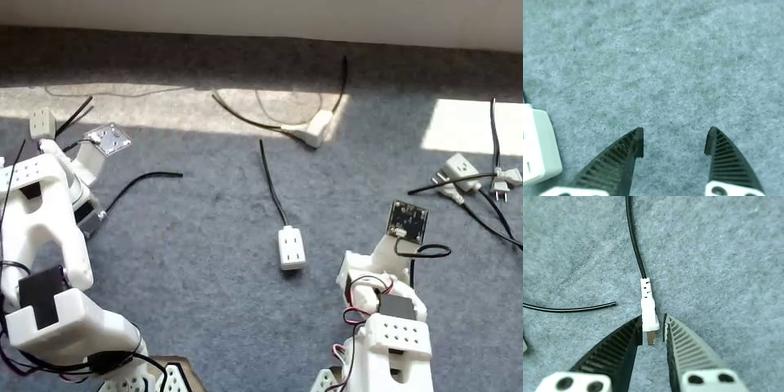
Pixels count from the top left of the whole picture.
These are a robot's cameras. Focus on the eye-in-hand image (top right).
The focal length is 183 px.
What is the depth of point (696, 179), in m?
0.129
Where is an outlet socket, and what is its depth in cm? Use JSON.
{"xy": [535, 143], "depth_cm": 12.0}
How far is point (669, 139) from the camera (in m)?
0.134
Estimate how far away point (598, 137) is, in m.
0.138
